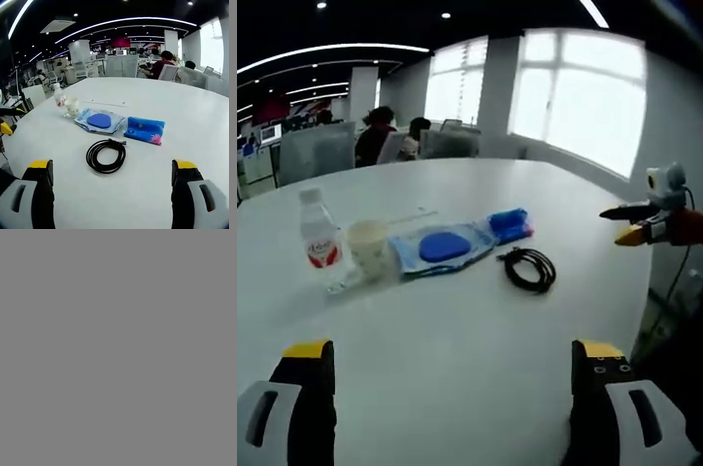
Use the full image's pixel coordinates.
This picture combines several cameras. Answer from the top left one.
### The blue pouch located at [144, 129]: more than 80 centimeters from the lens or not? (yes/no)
no

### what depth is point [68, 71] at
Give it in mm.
3711

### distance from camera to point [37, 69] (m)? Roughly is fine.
4.40

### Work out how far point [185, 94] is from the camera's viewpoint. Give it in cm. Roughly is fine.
64

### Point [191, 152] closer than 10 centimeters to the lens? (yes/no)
no

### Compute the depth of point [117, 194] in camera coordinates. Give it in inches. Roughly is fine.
8

